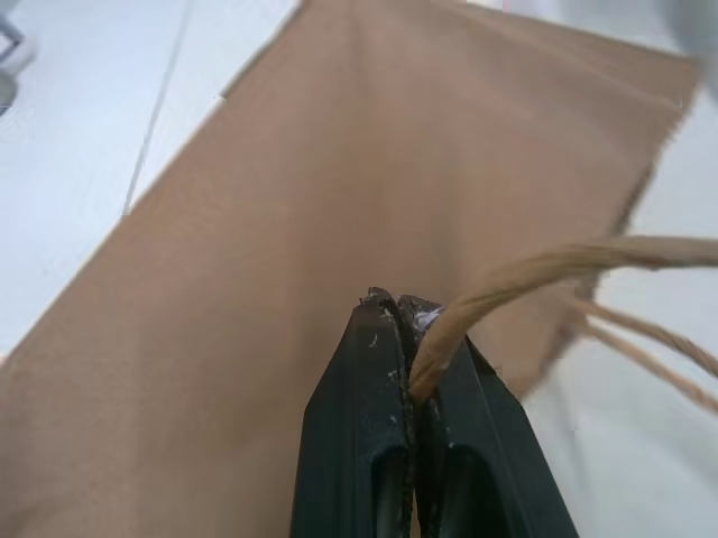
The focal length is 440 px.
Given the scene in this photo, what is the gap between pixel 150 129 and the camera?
0.312 meters

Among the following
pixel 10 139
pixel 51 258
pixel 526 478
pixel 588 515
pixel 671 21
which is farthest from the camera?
pixel 10 139

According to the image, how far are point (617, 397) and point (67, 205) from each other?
1.094 ft

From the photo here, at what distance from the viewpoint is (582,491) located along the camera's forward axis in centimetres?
14.6

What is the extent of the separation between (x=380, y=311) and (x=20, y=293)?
277 mm

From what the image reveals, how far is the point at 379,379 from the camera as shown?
6.5cm

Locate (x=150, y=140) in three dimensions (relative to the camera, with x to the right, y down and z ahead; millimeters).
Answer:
(-144, -91, 303)

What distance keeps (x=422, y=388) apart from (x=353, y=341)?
0.045ft

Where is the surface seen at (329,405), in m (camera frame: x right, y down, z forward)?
(-0.004, 0.019, 0.064)

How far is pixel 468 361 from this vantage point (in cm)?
6.8

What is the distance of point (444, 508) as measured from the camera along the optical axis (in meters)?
0.062

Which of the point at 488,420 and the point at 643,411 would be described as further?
the point at 643,411

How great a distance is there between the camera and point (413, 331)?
0.245 feet

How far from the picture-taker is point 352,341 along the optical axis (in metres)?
0.073

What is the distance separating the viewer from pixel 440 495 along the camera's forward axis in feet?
0.202

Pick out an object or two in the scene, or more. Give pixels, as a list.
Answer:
- twisted handle (527, 275)

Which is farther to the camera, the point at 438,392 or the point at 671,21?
the point at 671,21

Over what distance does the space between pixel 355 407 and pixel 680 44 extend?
240 millimetres
